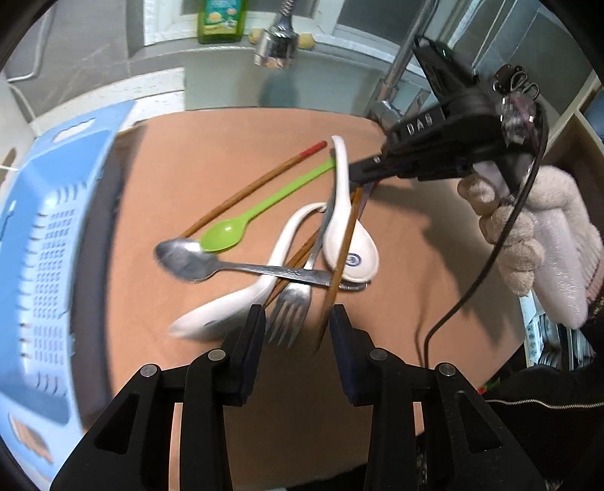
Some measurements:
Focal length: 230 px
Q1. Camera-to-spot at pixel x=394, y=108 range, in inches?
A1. 11.4

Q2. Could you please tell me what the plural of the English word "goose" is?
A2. It is "geese".

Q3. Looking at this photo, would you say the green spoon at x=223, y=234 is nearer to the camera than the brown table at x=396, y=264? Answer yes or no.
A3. Yes

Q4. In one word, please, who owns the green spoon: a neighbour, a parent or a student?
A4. Unknown; the photo can't tell.

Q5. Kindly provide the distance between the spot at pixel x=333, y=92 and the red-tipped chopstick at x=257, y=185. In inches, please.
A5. 10.3

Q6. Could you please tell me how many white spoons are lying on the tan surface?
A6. Two white spoons.

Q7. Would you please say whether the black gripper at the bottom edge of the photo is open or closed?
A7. The gripper at the bottom edge is open.

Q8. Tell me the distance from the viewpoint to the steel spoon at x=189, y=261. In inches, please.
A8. 6.5

